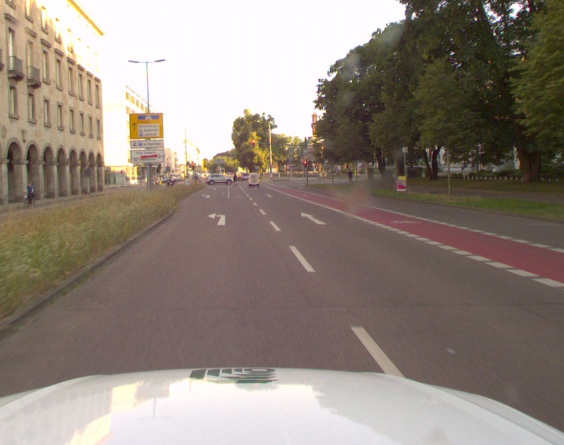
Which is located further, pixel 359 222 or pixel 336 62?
pixel 336 62

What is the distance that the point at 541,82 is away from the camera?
56.4 ft

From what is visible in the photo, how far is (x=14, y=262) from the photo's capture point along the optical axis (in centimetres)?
623

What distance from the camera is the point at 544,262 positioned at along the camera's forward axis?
29.6 ft

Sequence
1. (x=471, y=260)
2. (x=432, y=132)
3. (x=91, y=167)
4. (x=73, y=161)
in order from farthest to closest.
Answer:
(x=91, y=167) > (x=73, y=161) > (x=432, y=132) > (x=471, y=260)

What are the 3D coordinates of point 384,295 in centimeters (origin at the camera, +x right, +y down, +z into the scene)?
(121, 86, 671)

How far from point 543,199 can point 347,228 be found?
13.6 m

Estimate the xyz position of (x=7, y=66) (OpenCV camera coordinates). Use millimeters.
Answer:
(-20069, -11180, 35035)

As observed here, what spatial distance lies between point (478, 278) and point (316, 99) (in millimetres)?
57517

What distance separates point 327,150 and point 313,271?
47.6 metres

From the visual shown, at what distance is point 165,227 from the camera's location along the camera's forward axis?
14.7 meters

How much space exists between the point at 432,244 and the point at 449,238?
3.18 feet

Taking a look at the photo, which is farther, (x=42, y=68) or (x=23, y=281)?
(x=42, y=68)

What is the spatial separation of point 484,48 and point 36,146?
33.7 metres

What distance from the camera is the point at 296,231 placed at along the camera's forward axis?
1374 cm

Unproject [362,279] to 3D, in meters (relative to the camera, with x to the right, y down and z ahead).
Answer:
(1.08, 0.77, 7.64)

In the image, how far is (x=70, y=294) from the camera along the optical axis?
21.0ft

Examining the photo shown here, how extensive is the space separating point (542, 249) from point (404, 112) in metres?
33.0

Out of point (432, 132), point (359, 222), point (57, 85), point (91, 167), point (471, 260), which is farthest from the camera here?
point (91, 167)

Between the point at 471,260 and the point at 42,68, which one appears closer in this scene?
the point at 471,260

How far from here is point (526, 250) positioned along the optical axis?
1045 cm

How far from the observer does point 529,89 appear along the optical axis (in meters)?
16.9

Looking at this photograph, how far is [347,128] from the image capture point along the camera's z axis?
45.9m
